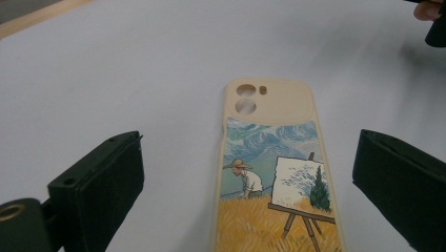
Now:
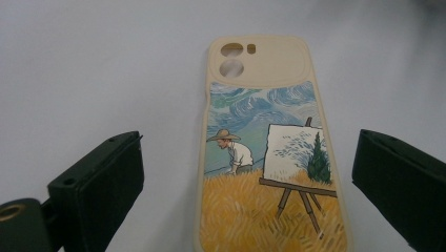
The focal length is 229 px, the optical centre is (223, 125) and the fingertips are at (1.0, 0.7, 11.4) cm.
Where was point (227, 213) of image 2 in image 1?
[240, 232]
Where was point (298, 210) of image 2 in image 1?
[301, 233]
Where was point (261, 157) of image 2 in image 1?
[269, 185]
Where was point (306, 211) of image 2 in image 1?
[308, 234]
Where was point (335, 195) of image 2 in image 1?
[333, 222]
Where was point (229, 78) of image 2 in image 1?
[244, 114]
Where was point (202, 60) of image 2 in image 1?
[219, 97]
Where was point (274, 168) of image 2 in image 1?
[280, 195]
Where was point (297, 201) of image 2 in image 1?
[300, 225]
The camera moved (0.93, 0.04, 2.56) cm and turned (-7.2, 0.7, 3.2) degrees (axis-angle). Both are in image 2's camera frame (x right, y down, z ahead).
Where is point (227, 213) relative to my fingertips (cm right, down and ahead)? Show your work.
In image 1: (240, 232)
Lens distortion: small
Without the rotation = (240, 232) rotated by (7.2, -0.7, -3.2) degrees = (241, 198)
Shift in y = 198 - 213 = -15 px
Pixels from centre = 198 - 125 = 73 px
Depth = (focal length · move down - pixels from centre · move ahead) / shift = (229 · 0.04 - 73 · 2.56) / (-15) = (9.16 - 186.88) / (-15) = -177.72 / (-15) = 11.8 cm
Right of the camera = (x - centre x) · depth / focal length = (227 - 223) · 11.8 / 229 = 0.2 cm
Down from the camera = (y - centre y) · depth / focal length = (213 - 125) · 11.8 / 229 = 4.5 cm
Offset = (right, down, depth) - fingertips = (0.2, 4.5, 11.8) - (1.0, 0.7, 11.4) = (-0.8, 3.8, 0.4) cm
Would closing now pinch that exact spot? no
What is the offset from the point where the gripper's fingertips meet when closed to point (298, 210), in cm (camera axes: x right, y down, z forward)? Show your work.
In image 1: (301, 233)
Lens distortion: small
Without the rotation = (301, 233) rotated by (7.2, -0.7, -3.2) degrees = (299, 195)
Shift in y = 195 - 210 = -15 px
Pixels from centre = 195 - 125 = 70 px
Depth = (focal length · move down - pixels from centre · move ahead) / shift = (229 · 0.04 - 70 · 2.56) / (-15) = (9.16 - 179.2) / (-15) = -170.04 / (-15) = 11.3 cm
Right of the camera = (x - centre x) · depth / focal length = (298 - 223) · 11.3 / 229 = 3.7 cm
Down from the camera = (y - centre y) · depth / focal length = (210 - 125) · 11.3 / 229 = 4.2 cm
Offset = (right, down, depth) - fingertips = (3.7, 4.2, 11.3) - (1.0, 0.7, 11.4) = (2.7, 3.5, -0.1) cm
Would closing now pinch that exact spot? no
